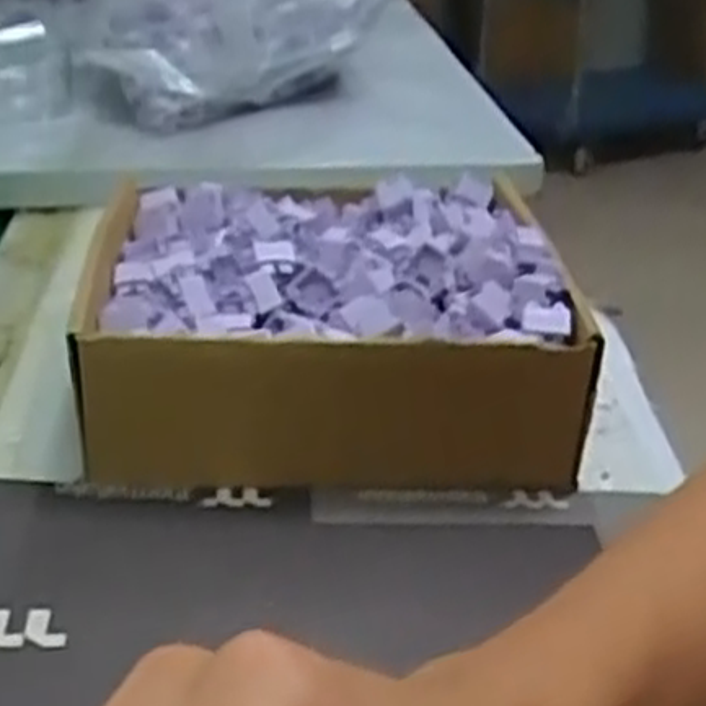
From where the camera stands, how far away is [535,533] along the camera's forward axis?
0.45 meters

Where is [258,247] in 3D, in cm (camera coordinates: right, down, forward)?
(-4.5, -5.0, 55.0)

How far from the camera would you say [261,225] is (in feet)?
1.86

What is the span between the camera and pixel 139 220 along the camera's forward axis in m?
0.58

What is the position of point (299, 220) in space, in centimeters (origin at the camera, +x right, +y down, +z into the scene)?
(-2.7, -6.6, 57.8)

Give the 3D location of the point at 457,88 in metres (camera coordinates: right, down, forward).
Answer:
(0.105, -0.265, 1.161)

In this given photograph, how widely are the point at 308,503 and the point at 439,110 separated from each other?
0.76 meters

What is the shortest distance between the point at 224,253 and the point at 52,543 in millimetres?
182

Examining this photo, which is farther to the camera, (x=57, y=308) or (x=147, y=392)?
(x=57, y=308)

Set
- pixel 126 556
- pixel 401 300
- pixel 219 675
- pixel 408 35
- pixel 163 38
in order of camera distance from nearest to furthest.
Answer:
pixel 219 675, pixel 126 556, pixel 401 300, pixel 163 38, pixel 408 35

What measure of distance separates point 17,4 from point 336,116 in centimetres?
29.9

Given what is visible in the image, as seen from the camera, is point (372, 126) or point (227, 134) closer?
point (227, 134)

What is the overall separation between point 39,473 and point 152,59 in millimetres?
368

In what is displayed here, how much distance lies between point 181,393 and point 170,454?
0.03m

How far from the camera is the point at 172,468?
1.486 feet

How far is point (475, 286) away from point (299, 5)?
347mm

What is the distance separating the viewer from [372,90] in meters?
1.04

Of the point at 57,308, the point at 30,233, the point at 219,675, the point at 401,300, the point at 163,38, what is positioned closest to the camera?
the point at 219,675

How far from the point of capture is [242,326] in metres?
0.52

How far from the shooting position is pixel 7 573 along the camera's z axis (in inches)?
15.83

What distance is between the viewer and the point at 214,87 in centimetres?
75.8

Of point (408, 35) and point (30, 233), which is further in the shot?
point (408, 35)

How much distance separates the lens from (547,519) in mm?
460
